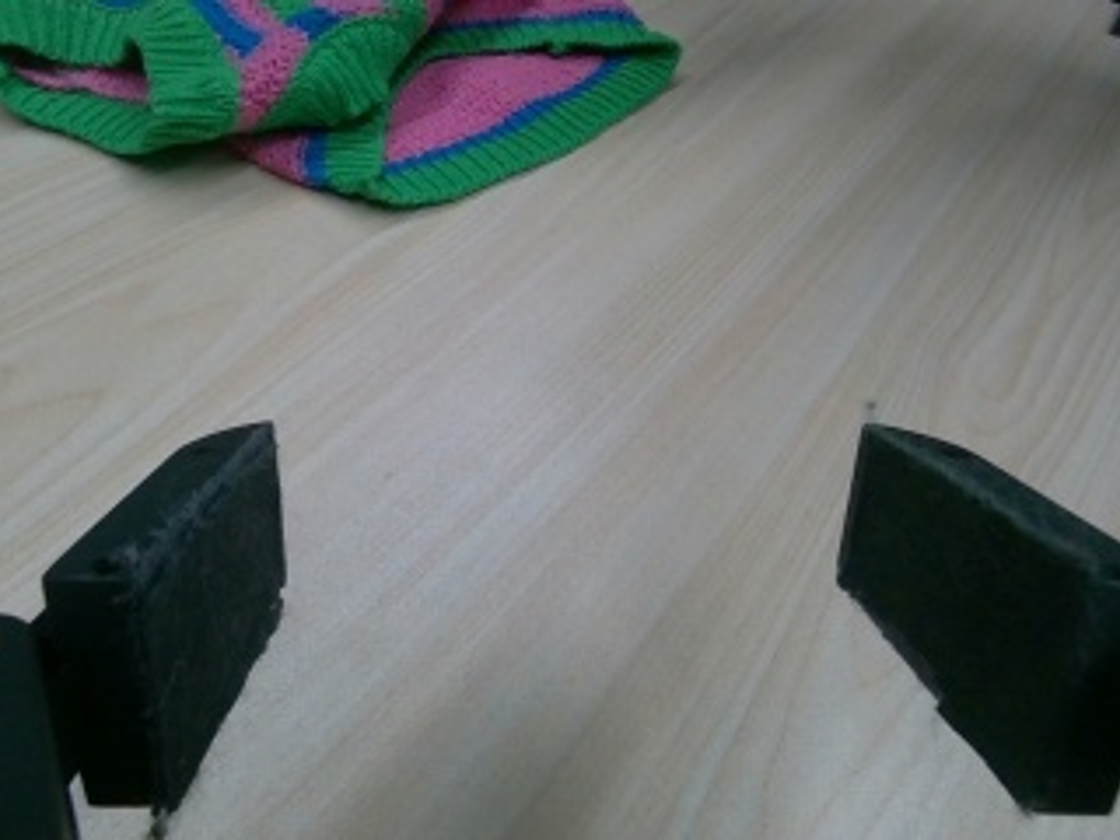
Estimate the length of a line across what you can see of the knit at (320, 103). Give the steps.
Real span ≈ 21.0 cm
Endpoints: (5, 103), (645, 103)
Apparent span = 645 − 5 = 640 px
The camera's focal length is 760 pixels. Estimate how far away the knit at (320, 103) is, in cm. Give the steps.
Distance from the camera = focal length × real span / apparent span = 760 × 21.0 / 640 = 24.9 cm
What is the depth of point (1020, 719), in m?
0.07
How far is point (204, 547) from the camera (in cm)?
7.4
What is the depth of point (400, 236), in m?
0.22
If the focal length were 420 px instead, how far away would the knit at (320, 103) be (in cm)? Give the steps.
Distance from the camera = focal length × real span / apparent span = 420 × 21.0 / 640 = 13.8 cm
